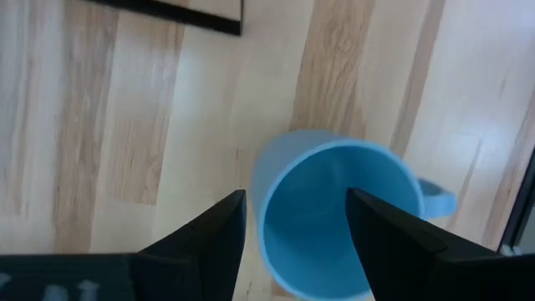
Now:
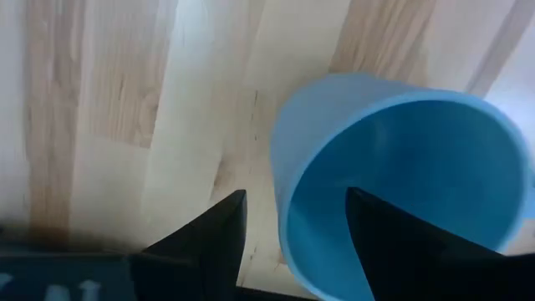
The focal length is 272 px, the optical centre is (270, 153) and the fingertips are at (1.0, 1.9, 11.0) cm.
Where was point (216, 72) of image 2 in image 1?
[205, 138]
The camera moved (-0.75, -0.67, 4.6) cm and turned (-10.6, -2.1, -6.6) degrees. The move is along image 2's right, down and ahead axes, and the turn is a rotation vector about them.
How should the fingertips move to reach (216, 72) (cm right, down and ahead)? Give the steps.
In image 1: (205, 138)
Lens distortion: small
With the camera's turn undone = (205, 138) rotated by (10.6, 2.1, 6.6) degrees = (219, 80)
Shift in y = 80 - 72 = 8 px, too small to triangulate
Depth by eye: about 15.6 cm
Right of the camera = (x - centre x) * depth / focal length = (216 - 270) * 15.6 / 272 = -3.1 cm
Down from the camera = (y - centre y) * depth / focal length = (72 - 153) * 15.6 / 272 = -4.6 cm
From the fingertips = (right, down, depth) - fingertips = (-3.1, -4.6, 15.6) - (1.0, 1.9, 11.0) = (-4.1, -6.5, 4.6) cm
Between the fingers? no
